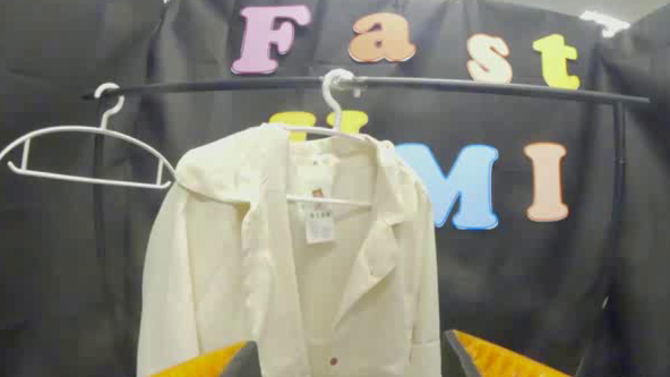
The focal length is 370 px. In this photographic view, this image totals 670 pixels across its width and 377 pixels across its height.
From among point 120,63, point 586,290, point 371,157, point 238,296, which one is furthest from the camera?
point 120,63

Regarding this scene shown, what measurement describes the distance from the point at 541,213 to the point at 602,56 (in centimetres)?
64.0

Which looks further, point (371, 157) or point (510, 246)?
point (510, 246)

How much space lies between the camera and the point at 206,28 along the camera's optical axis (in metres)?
1.25

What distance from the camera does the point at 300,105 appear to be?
120.4 cm

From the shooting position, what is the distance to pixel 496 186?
1.00m

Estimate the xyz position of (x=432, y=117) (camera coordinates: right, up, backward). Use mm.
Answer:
(312, 256, -1101)

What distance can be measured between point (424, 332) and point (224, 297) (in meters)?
0.38

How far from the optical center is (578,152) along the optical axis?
90.7 centimetres

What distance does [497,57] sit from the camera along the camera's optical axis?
1041mm

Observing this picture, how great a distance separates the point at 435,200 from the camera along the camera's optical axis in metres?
1.06

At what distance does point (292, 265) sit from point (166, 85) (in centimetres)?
40.8

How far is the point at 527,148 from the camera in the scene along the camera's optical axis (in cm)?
97.5

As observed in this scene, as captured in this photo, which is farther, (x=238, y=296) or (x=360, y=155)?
(x=360, y=155)

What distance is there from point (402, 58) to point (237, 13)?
0.71 meters

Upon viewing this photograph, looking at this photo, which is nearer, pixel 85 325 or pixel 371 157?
pixel 371 157

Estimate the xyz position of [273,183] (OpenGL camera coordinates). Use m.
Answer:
(-0.074, 0.006, -0.427)

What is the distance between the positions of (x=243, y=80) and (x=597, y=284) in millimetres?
1114

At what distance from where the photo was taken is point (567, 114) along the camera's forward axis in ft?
3.05

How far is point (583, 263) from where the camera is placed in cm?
87.2

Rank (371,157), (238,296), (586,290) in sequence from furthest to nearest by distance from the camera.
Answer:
(586,290), (371,157), (238,296)

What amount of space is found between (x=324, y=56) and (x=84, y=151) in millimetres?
931

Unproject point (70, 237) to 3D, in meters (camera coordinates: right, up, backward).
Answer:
(-0.821, -0.189, -0.898)
